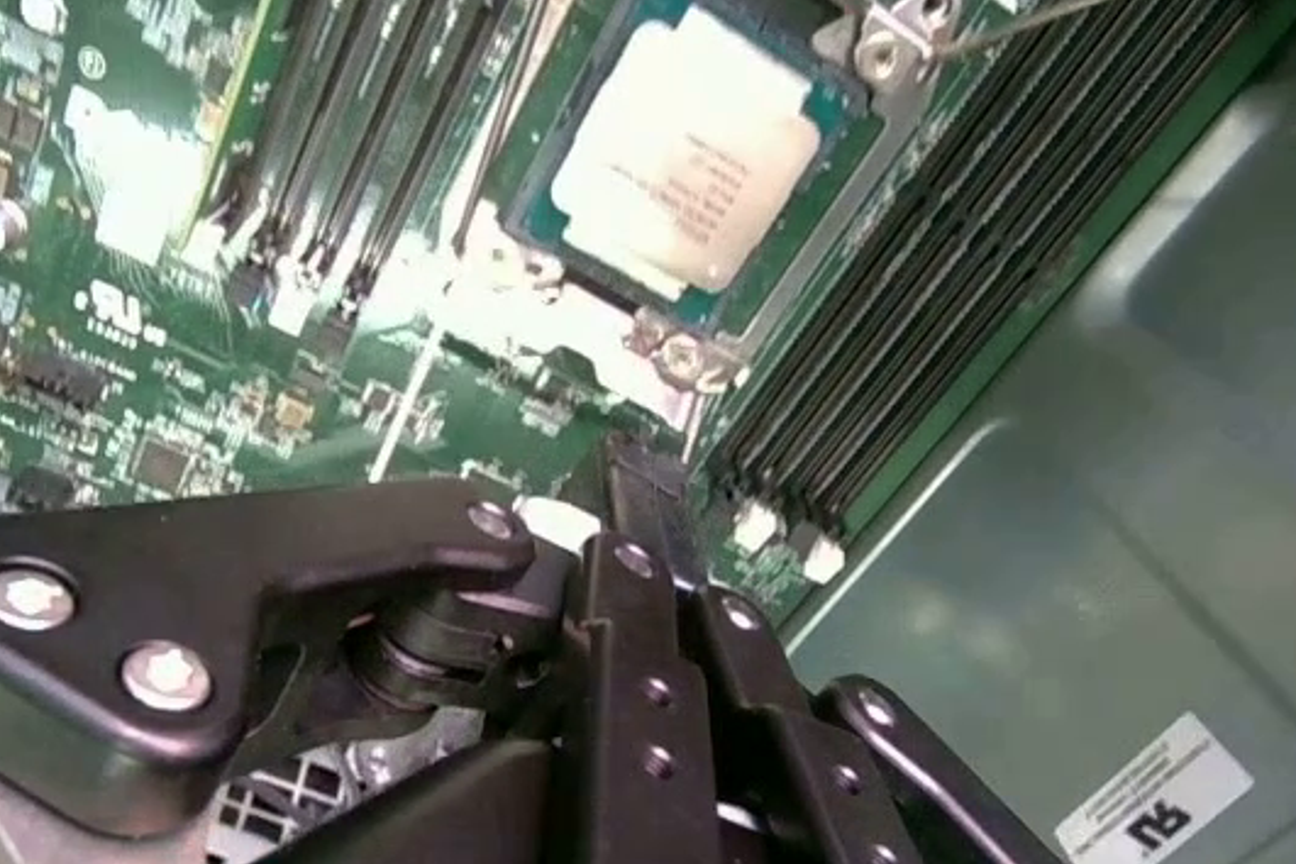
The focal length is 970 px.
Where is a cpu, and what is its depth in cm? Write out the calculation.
Position in the image: (704, 159)
Endpoints: (620, 269), (754, 46)
Apparent span = sqrt((754 - 620)**2 + (269 - 46)**2) = 260 px
Actual span ~ 4.8 cm
Depth = focal length * actual span / apparent span = 970 * 4.8 / 260 = 17.9 cm
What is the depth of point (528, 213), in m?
0.197
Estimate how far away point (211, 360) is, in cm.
22.1
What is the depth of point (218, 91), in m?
0.189
